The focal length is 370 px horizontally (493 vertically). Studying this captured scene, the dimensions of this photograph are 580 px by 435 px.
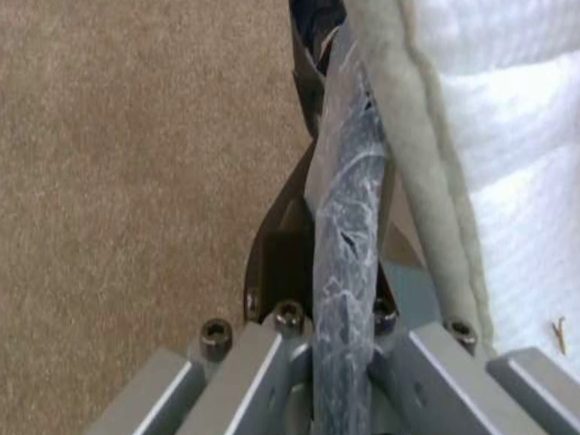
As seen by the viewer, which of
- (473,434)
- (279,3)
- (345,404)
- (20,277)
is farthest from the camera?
(279,3)

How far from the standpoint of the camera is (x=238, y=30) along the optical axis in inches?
19.59

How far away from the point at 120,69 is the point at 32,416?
30.0 centimetres

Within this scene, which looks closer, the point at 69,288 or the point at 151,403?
the point at 151,403

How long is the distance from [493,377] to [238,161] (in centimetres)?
38.4

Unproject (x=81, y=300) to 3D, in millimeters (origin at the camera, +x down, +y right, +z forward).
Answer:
(63, -212, 361)

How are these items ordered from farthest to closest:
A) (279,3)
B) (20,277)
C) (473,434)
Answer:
(279,3) → (20,277) → (473,434)

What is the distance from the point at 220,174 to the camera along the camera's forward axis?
434mm

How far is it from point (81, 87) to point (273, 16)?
0.261 meters

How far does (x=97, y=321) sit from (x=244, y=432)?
34.7cm

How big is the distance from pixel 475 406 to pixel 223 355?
2.29 inches

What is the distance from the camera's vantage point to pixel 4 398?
326 mm

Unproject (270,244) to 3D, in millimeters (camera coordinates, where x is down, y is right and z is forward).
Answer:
(7, -7, 122)

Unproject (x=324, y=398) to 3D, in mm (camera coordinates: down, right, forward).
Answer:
(35, 9, 94)

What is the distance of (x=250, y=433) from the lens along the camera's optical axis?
0.074m

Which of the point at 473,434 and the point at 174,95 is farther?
the point at 174,95

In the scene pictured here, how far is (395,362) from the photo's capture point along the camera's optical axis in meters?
0.095

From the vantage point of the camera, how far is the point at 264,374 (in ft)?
0.261

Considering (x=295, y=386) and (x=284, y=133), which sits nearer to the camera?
(x=295, y=386)

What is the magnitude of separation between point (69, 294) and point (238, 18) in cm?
33.7

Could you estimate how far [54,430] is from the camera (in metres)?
0.331

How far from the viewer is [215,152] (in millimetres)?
440

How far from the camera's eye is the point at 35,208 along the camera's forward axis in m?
0.373
